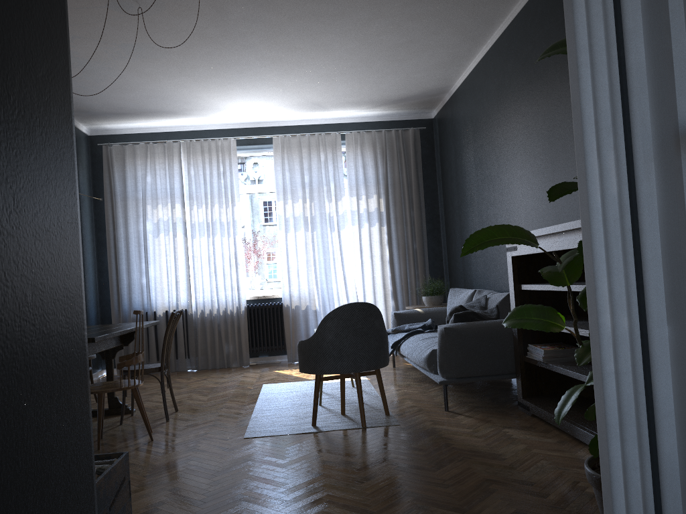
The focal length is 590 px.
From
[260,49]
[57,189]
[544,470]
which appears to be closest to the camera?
[57,189]

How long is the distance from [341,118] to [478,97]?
2210 mm

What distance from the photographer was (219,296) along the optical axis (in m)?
7.13

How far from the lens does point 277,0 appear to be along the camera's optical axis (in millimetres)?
4273

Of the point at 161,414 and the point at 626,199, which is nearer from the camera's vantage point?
the point at 626,199

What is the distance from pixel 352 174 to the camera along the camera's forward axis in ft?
24.0

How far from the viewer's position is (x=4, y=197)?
136 cm

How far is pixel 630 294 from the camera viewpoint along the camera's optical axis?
724 millimetres

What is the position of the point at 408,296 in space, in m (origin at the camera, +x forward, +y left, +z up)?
(7.29, -0.80, -0.37)

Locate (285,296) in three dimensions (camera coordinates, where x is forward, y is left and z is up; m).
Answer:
(7.22, 0.70, -0.36)

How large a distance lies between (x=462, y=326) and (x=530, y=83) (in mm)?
1934

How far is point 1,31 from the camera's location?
1.40 meters

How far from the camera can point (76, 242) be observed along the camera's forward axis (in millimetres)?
1782

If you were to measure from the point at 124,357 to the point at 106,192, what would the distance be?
3.57 meters

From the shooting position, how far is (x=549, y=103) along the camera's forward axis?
4205 millimetres

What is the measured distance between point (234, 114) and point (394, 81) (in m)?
1.99

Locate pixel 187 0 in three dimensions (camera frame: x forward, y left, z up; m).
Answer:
(4.18, 1.10, 1.87)

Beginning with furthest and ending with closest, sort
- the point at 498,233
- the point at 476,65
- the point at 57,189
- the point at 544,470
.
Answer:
1. the point at 476,65
2. the point at 544,470
3. the point at 498,233
4. the point at 57,189

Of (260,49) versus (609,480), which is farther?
(260,49)

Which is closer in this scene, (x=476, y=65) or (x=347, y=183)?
(x=476, y=65)

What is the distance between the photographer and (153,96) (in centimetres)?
617

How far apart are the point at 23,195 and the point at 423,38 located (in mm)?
4361

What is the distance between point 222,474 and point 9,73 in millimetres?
2255
